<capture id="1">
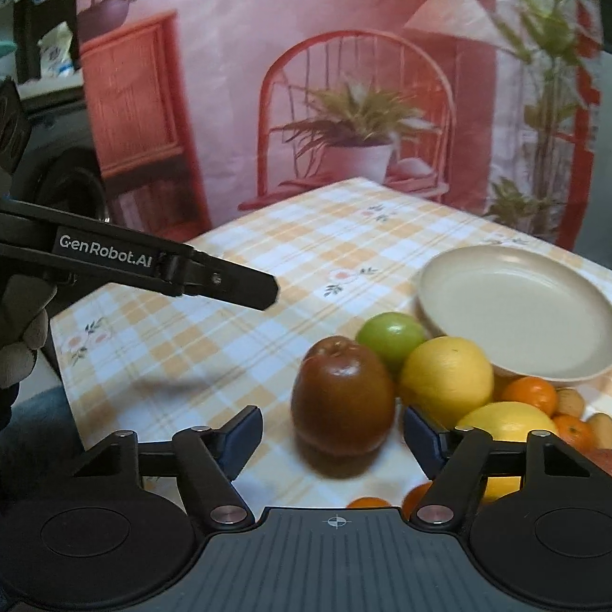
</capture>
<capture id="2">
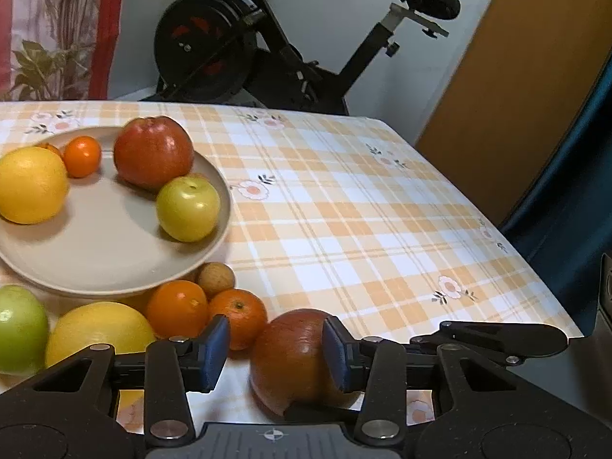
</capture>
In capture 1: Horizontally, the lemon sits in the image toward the right.
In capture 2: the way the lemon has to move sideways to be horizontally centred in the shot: right.
